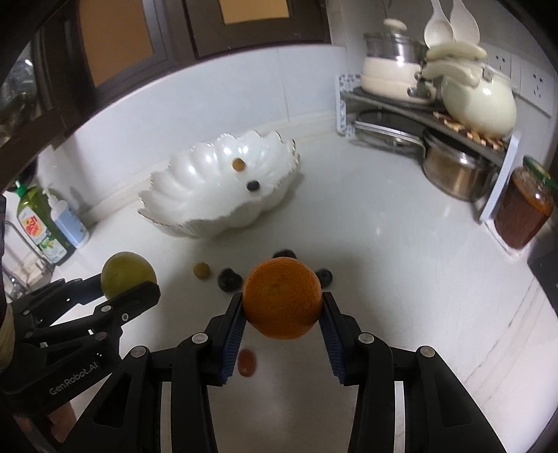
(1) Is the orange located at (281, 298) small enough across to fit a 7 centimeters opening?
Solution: Yes.
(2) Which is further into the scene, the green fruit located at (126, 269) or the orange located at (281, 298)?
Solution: The green fruit.
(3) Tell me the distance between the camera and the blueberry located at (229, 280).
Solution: 23.6 centimeters.
